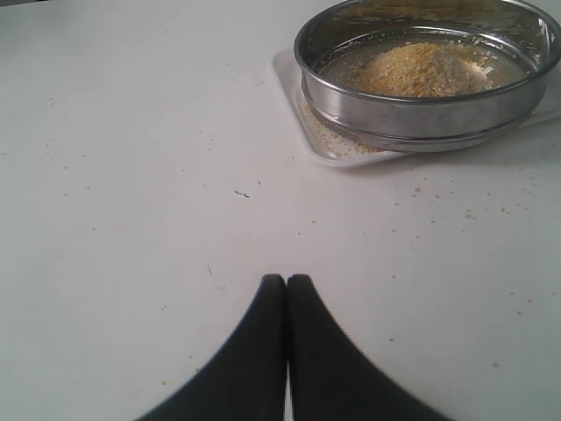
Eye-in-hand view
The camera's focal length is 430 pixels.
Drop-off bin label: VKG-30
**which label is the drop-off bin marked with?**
The drop-off bin is marked VKG-30.

**distance from camera to point (35, 306)? Reply in plain English.**
From the lens, point (35, 306) is about 27.2 cm away.

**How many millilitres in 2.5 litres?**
2500 mL

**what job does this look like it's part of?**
It looks like sifting a crumbly, grainy material through a sieve over a tray.

**Which of the two, the sieve near (422, 105) or the tray near (294, 105), is further from the camera? Reply in plain English.**
Of the sieve near (422, 105) and the tray near (294, 105), the one farther from the camera is the tray.

**depth of point (188, 158)
Reply in plain English.**
From the viewpoint of this photo, point (188, 158) is 36.4 cm away.

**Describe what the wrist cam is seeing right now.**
A round metal sieve holding a heap of golden-brown crumbs sits on a white tray at the upper right. The rest of the pale work surface is mostly empty apart from scattered specks. The dark tips of the gripper show at the bottom centre.

**How far is point (101, 387) located from the sieve near (422, 105)? Reply in plain English.**
The vector from point (101, 387) to the sieve near (422, 105) has a length of 25.2 cm.

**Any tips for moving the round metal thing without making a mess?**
Grip it firmly by the rim, keep it level and move slowly, since loose grains can spill or fall through the mesh.

